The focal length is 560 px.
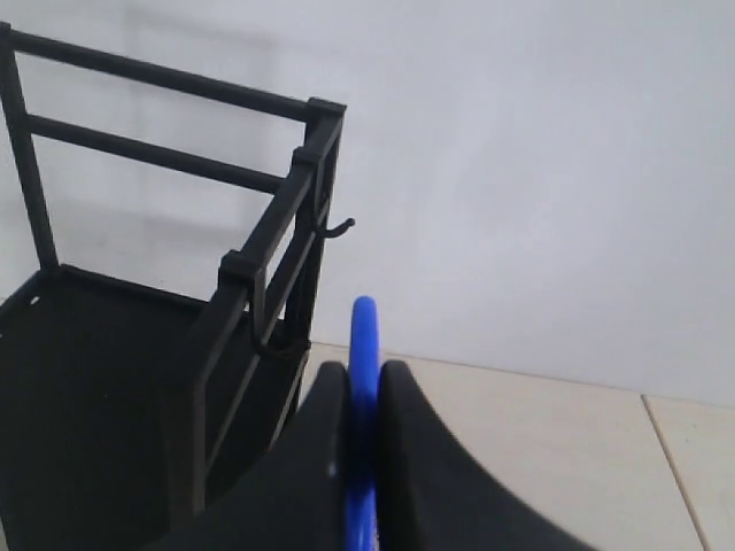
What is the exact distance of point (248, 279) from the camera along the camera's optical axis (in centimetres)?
20.6

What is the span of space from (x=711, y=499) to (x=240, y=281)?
0.638 m

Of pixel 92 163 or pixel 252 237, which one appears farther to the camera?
pixel 92 163

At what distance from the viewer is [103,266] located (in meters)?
0.650

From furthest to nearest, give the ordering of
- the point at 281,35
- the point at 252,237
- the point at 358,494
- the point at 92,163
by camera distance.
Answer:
the point at 92,163
the point at 281,35
the point at 252,237
the point at 358,494

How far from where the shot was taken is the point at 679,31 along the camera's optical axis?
0.448 metres

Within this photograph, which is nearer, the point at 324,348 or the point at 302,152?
the point at 302,152

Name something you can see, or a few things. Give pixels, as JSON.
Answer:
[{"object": "hook", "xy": [338, 227]}]

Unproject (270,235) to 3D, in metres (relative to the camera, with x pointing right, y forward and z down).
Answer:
(-0.039, 0.230, -0.006)

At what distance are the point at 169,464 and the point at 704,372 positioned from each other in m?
0.700

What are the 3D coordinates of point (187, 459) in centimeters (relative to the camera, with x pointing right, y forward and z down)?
(-5.7, 18.2, 6.7)

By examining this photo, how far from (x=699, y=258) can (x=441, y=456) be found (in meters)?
0.603

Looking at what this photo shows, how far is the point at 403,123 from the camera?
1.684ft

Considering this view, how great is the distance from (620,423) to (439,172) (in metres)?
0.391

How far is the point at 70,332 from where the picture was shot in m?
0.446

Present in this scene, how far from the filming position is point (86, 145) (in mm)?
390

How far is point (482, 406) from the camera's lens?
66.9 cm

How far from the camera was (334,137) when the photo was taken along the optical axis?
32.9cm
